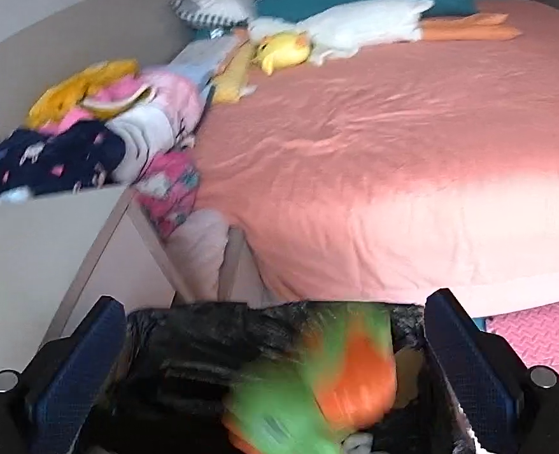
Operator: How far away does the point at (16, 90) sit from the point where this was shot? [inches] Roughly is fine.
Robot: 29 inches
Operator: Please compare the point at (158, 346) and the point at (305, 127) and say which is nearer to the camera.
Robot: the point at (158, 346)
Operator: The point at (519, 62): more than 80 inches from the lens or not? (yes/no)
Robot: no
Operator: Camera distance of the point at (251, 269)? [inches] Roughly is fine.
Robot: 34 inches
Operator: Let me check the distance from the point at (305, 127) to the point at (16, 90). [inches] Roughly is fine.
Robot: 30 inches
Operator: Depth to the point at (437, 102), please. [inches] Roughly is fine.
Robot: 38 inches
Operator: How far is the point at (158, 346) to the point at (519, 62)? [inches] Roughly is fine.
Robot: 51 inches
